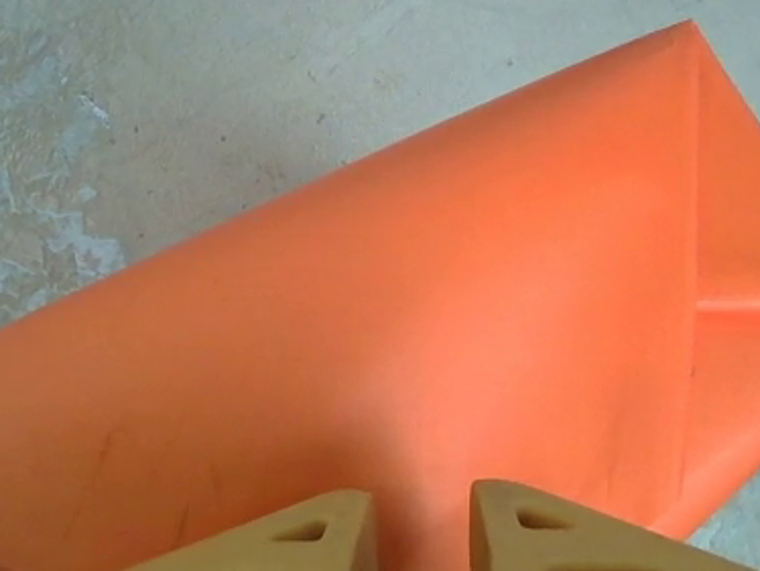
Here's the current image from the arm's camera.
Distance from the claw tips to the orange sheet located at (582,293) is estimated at 3.8 centimeters.
